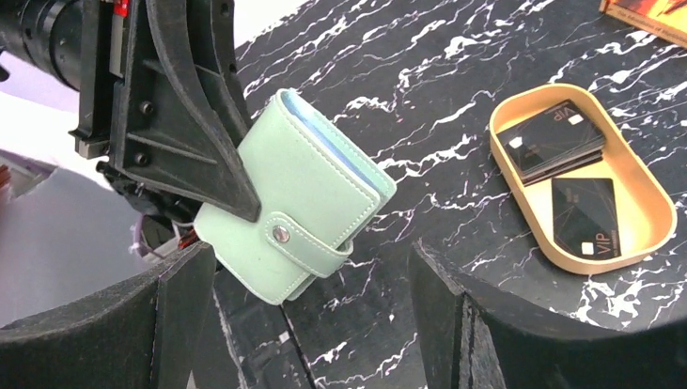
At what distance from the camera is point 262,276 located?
0.747 ft

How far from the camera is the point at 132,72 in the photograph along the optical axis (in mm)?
193

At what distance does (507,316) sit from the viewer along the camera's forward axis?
7.7 cm

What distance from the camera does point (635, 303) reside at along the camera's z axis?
0.352 metres

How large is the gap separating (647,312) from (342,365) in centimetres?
27.1

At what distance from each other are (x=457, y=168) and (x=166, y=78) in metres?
0.336

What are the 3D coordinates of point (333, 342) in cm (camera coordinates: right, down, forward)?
(-1.1, 15.0, 40.9)

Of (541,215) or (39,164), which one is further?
(39,164)

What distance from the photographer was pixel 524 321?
0.072m

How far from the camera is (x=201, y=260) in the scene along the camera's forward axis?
0.131 meters

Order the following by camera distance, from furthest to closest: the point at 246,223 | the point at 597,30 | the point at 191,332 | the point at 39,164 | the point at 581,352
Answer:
the point at 39,164, the point at 597,30, the point at 246,223, the point at 191,332, the point at 581,352

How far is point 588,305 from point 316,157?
12.14 inches

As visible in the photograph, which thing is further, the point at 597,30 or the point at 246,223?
the point at 597,30

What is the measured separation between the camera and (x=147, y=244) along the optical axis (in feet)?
1.769

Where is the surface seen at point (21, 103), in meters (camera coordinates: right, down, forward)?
(-0.338, -0.095, 0.414)

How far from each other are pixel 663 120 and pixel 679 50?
0.094 meters

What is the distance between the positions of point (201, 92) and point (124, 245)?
1.433ft

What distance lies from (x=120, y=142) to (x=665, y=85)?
0.513 m

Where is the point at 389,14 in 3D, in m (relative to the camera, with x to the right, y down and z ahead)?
(0.067, -0.264, 0.604)

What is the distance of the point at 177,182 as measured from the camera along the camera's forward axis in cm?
22.1

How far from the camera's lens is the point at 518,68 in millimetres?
497

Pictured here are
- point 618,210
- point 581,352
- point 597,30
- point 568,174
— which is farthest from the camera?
point 597,30

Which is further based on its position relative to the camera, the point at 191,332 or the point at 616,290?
the point at 616,290
